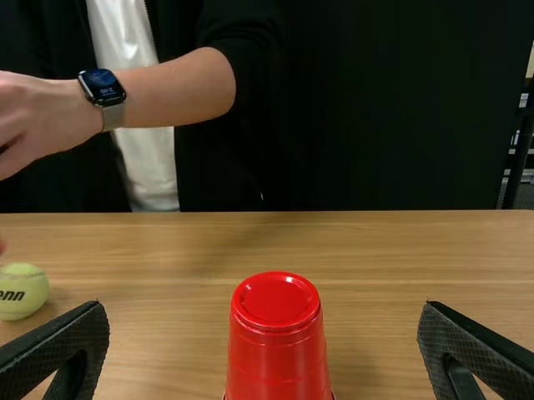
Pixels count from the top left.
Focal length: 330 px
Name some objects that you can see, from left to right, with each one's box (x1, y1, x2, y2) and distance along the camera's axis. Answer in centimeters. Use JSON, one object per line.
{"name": "yellow tennis ball", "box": [0, 262, 50, 321], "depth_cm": 36.8}
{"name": "smartwatch", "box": [78, 68, 127, 132], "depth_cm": 34.0}

